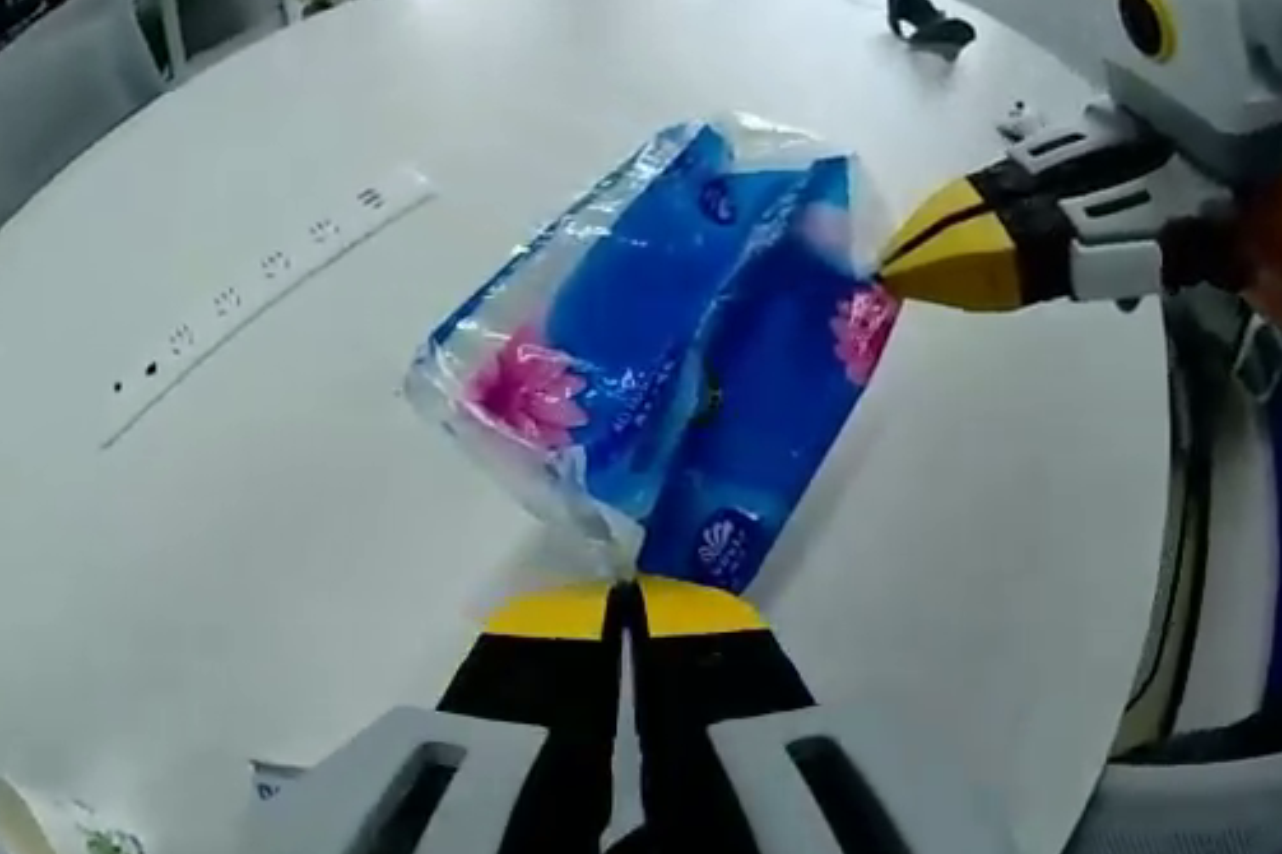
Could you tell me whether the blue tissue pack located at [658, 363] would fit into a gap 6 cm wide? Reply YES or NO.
NO.
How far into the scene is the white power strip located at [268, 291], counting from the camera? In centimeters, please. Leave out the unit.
30
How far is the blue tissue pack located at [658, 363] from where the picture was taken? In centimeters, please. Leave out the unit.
14
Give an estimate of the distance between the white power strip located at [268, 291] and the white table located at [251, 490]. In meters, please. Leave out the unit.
0.14
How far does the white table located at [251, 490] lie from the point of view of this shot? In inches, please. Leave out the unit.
9
